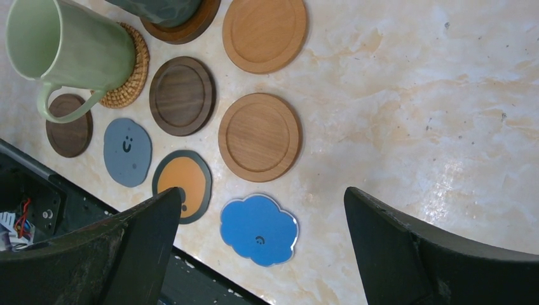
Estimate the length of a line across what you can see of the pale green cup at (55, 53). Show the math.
Physical size ≈ 10.5 cm
Edges: (20, 74), (112, 21)
Size in pixels = √((112 − 20)² + (74 − 21)²) = 106 px
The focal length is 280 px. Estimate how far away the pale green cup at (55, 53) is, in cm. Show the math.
Depth = focal length × physical size ÷ size in pixels = 280 × 10.5 ÷ 106 = 27.7 cm
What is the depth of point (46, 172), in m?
0.413
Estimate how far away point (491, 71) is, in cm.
21.1
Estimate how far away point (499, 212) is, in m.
0.214
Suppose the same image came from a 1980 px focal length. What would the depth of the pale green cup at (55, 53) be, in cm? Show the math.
Depth = focal length × physical size ÷ size in pixels = 1980 × 10.5 ÷ 106 = 196.1 cm
